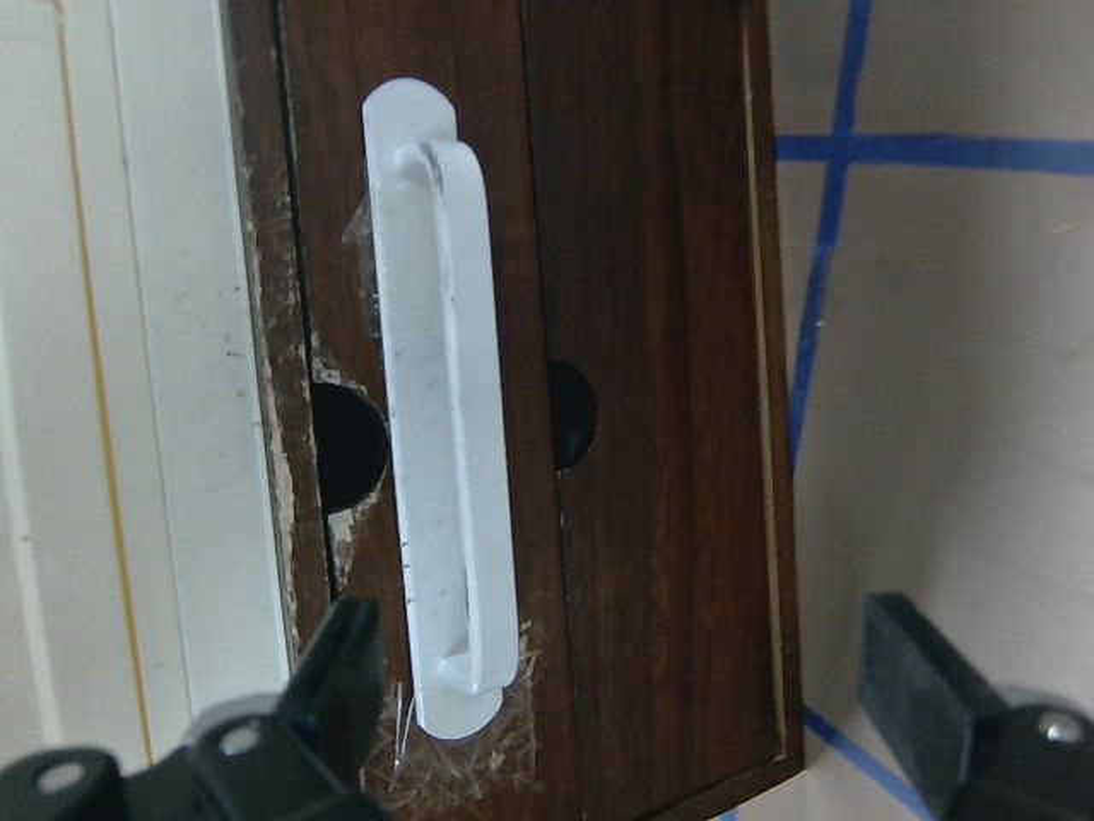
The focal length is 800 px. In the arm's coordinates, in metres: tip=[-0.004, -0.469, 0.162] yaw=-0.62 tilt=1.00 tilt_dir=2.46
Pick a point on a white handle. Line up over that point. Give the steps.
White handle: pixel (428, 192)
Where the gripper would land: (1061, 482)
Offset right in the picture ~ -0.102 m
Offset up in the picture ~ 0.089 m
Picture right, in the arm's axes = (cos(yaw), sin(yaw)) = (cos(-0.62), sin(-0.62)) = (0.814, -0.581)
Picture up, in the arm's axes = (-sin(yaw), cos(yaw)) = (0.581, 0.814)
Move = offset right * picture right + offset up * picture up = -0.102 * (0.814, -0.581) + 0.089 * (0.581, 0.814) = (-0.031, 0.132) m
Goal = tip + move = (-0.004, -0.469) + (-0.031, 0.132) = (-0.035, -0.337) m
Distance to move = sqrt((-0.031)**2 + 0.132**2) = 0.136 m
Already lined up (within 0.02 m)? 0.136 >= 0.02, so no
